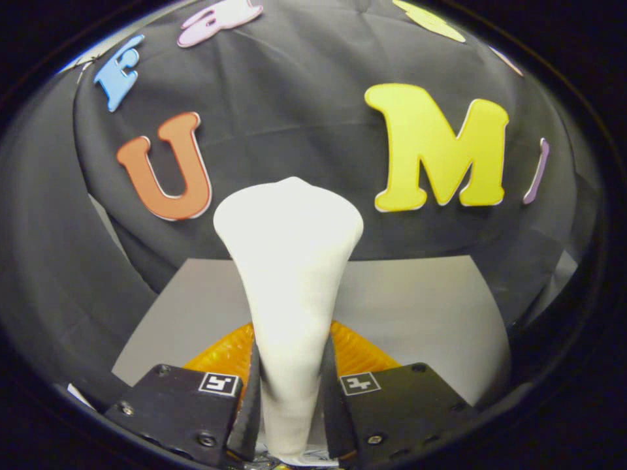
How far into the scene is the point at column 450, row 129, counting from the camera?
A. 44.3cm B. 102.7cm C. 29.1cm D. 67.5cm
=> C.
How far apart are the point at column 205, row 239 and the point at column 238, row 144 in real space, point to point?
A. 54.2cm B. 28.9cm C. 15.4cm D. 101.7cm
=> B.
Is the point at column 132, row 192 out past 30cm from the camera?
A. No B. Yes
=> B.
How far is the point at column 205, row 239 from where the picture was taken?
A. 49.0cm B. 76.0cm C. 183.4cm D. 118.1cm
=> A.
